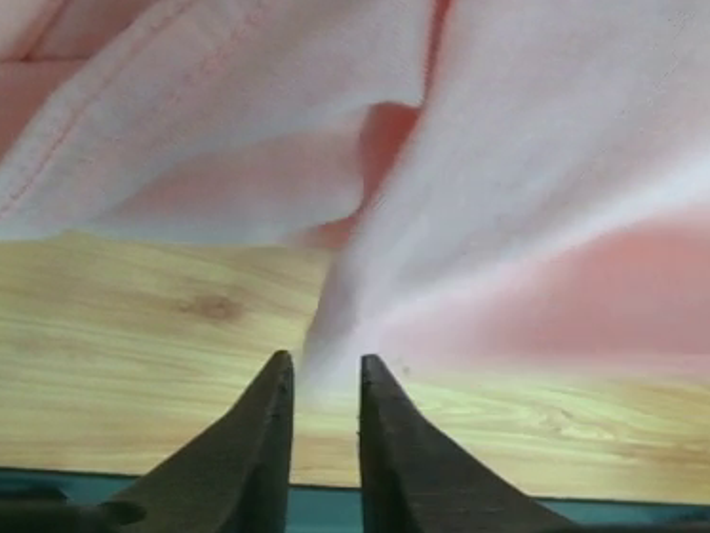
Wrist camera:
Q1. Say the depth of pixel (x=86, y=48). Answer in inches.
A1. 4.8 in

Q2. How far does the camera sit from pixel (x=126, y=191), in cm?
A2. 10.9 cm

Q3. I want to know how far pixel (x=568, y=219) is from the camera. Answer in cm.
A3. 14.2 cm

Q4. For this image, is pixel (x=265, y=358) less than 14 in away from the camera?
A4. yes

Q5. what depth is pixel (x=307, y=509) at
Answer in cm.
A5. 34.6 cm

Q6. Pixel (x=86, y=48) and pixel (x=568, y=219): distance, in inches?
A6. 3.6 in

